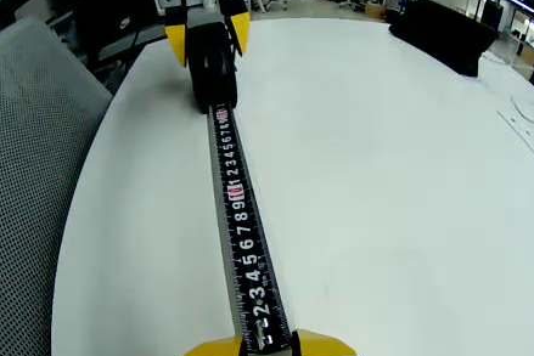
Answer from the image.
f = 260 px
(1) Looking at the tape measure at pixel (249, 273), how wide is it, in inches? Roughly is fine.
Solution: That'd be about 1 inch.
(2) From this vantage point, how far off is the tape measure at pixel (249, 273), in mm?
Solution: 142 millimetres or so.
